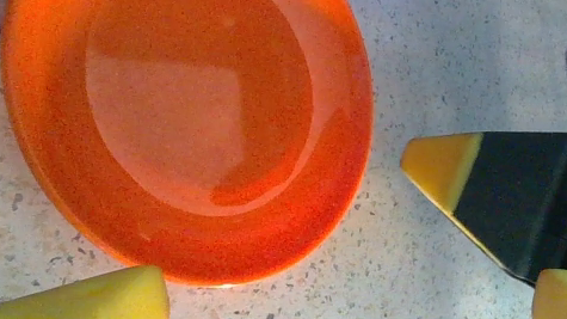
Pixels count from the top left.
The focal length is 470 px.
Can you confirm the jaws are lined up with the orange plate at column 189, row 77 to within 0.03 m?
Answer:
No
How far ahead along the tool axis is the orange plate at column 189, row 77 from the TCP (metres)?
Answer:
0.097
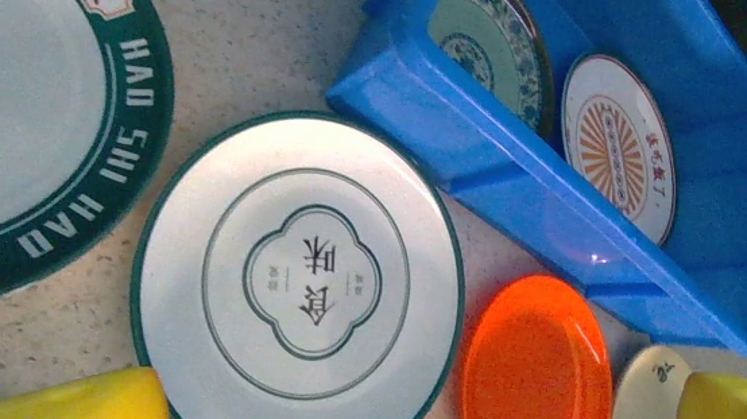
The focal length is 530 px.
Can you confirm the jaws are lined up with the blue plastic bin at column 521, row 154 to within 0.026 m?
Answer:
No
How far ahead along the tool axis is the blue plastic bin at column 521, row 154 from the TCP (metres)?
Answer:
0.169
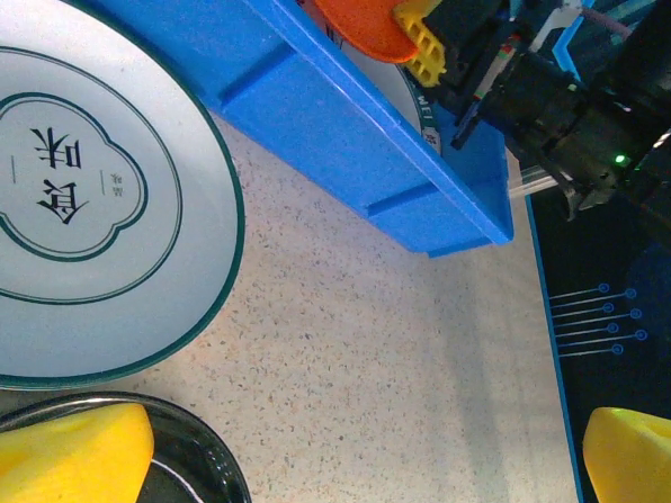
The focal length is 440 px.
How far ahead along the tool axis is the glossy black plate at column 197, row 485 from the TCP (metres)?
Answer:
0.066
